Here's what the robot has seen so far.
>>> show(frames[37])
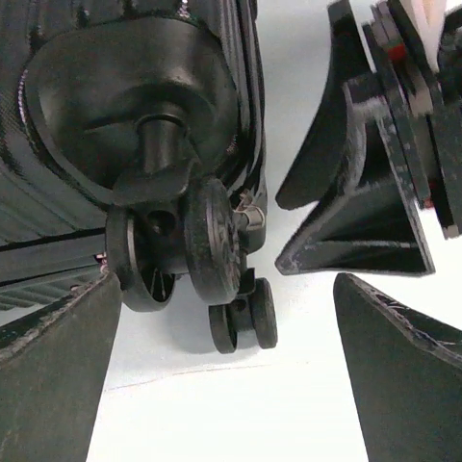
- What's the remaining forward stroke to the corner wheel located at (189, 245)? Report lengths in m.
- Around 0.009 m forward.
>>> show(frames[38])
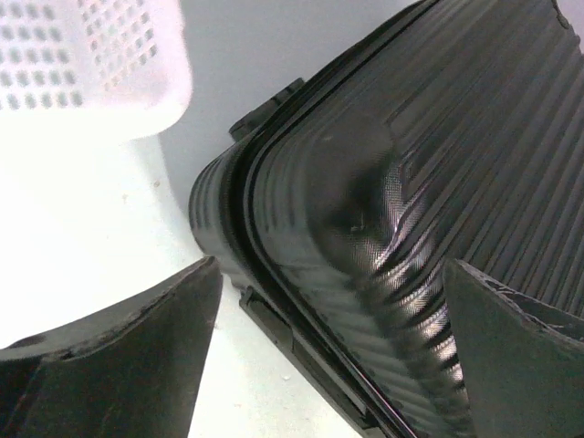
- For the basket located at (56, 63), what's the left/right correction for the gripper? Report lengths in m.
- About 0.206 m to the left.
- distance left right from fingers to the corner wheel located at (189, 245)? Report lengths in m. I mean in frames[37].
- Best guess: 0.012 m to the left.
